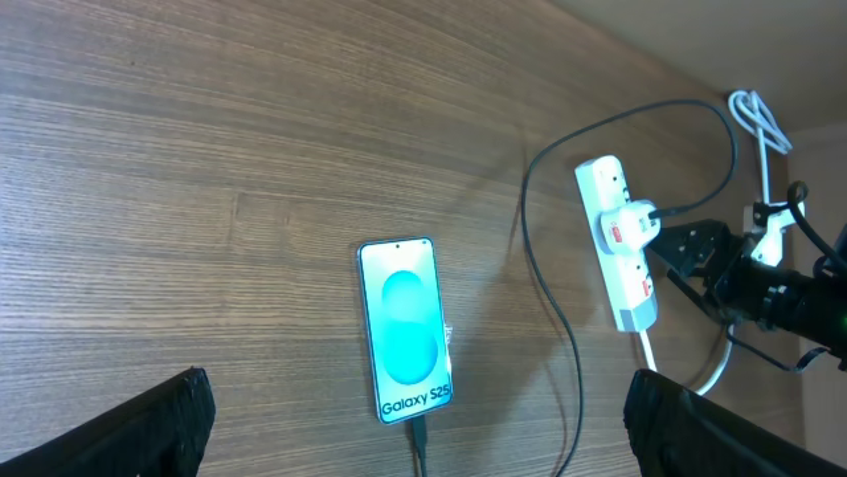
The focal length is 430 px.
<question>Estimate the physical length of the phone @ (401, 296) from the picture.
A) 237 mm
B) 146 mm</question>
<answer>B) 146 mm</answer>
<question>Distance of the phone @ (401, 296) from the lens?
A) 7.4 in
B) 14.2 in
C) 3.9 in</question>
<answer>B) 14.2 in</answer>
